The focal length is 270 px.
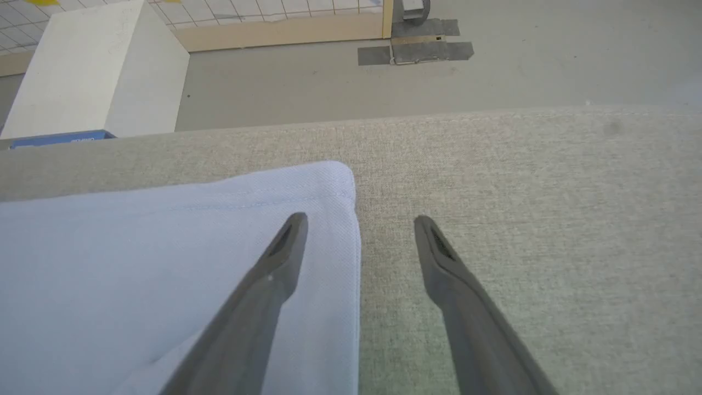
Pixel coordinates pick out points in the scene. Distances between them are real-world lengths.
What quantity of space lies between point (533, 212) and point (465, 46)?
2.203 ft

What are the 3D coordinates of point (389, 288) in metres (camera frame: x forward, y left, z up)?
(0.122, -0.017, -0.042)

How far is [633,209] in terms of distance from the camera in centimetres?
13.3

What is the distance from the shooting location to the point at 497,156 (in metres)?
0.143

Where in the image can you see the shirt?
(164, 263)

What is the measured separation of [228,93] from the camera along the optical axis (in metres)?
0.652

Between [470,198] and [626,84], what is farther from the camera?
[626,84]

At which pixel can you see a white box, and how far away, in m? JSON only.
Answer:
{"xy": [94, 71], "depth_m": 0.480}

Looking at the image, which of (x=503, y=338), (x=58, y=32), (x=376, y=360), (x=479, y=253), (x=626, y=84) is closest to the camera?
(x=503, y=338)

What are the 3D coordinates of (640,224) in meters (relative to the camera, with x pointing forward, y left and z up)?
(0.131, -0.147, -0.015)

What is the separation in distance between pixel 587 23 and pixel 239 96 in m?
0.901

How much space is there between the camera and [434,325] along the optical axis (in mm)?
127

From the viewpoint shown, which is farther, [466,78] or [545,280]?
[466,78]

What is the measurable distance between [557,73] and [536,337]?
2.389 ft

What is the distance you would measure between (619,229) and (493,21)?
2.476 feet

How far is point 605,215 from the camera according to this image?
130mm

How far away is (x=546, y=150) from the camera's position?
0.143 meters

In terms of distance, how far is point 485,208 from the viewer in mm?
133

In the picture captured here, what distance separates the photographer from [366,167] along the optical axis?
143mm
